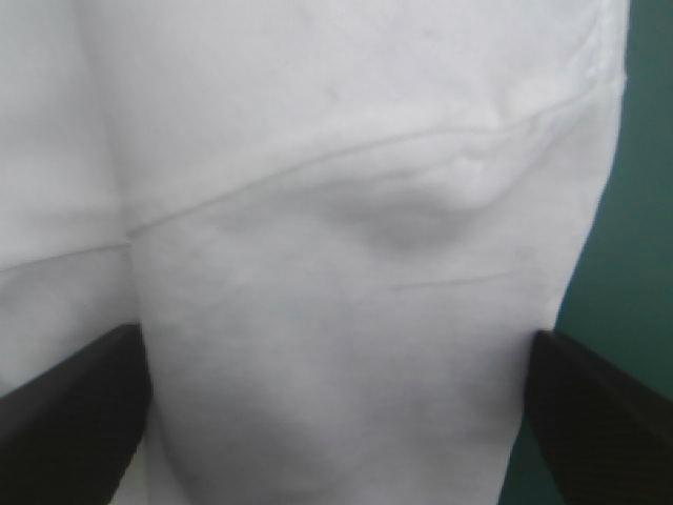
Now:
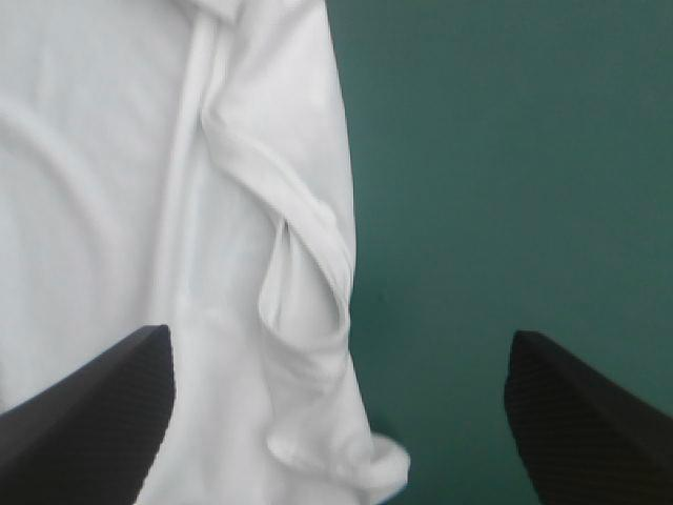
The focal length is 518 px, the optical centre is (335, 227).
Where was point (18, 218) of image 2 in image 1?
out of view
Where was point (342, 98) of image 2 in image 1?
out of view
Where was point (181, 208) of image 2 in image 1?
out of view
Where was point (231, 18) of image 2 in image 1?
out of view
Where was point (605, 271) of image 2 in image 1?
out of view
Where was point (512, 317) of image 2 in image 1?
out of view
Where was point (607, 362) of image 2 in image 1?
out of view
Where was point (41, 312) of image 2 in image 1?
out of view
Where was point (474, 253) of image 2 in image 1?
out of view
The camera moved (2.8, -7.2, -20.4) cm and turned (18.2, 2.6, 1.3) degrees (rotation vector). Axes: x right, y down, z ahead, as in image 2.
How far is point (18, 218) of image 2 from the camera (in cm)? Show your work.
In image 1: out of view, so can't triangulate
Estimated depth ≈ 31.2 cm
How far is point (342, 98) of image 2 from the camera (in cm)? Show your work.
In image 1: out of view, so can't triangulate
Estimated depth ≈ 32.8 cm
